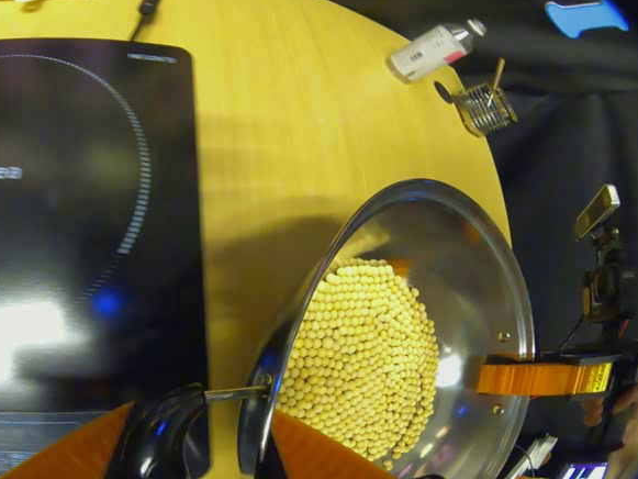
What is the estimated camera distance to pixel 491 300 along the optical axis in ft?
0.77

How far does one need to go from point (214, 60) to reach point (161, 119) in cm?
7.4

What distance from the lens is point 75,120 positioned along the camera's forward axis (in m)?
0.14

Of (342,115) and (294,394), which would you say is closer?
(294,394)

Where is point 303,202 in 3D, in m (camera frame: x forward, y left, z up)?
(0.219, 0.009, 0.026)

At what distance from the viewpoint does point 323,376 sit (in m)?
0.18

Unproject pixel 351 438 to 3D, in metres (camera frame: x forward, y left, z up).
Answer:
(0.186, -0.031, -0.136)

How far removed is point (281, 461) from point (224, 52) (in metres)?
0.26

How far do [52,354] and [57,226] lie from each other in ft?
0.22

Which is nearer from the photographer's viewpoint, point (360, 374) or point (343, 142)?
point (360, 374)

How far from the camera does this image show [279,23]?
0.851 ft

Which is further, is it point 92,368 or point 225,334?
point 225,334

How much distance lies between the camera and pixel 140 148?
6.19 inches

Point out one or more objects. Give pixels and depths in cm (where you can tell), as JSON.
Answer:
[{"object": "bottle", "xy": [428, 51], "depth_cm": 30.5}, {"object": "small wire basket", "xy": [483, 108]}, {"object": "steel pot", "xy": [462, 280], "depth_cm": 23.4}]

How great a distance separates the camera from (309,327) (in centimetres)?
18.8

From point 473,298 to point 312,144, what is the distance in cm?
16.7

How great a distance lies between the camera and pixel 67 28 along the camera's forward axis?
141mm

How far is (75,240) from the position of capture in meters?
0.13
